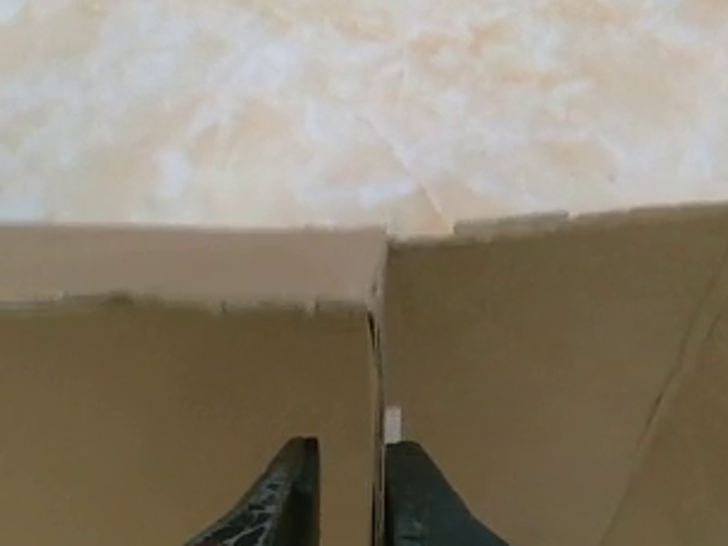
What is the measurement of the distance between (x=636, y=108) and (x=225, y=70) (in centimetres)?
17.6

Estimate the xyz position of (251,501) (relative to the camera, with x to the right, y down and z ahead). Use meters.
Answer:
(-0.014, 0.028, 0.113)

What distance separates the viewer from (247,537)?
10.0 centimetres

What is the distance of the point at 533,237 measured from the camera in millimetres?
168

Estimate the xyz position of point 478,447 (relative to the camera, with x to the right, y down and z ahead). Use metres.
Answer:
(0.028, 0.043, 0.230)

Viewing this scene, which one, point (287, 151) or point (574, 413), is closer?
point (574, 413)

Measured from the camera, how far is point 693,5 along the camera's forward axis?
42.6 cm

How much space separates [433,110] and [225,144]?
8.8cm

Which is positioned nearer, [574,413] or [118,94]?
[574,413]

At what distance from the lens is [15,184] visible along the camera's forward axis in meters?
0.39

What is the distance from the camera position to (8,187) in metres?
0.39

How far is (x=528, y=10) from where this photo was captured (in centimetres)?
42.7

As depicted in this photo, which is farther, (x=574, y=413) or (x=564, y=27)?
(x=564, y=27)

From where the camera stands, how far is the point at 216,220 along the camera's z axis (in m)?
0.38

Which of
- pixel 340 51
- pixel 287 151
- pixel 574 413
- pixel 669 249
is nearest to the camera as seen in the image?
pixel 669 249

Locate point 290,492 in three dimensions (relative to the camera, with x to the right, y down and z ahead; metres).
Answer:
(-0.009, 0.028, 0.117)

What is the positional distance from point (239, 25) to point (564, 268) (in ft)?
0.96

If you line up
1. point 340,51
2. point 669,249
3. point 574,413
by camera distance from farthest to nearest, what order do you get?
point 340,51, point 574,413, point 669,249

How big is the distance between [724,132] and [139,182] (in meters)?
0.24

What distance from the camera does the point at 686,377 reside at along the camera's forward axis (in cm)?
19.8

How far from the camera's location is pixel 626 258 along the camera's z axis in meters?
0.17

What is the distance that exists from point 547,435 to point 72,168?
24.8cm

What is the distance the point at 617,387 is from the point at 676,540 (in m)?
0.07
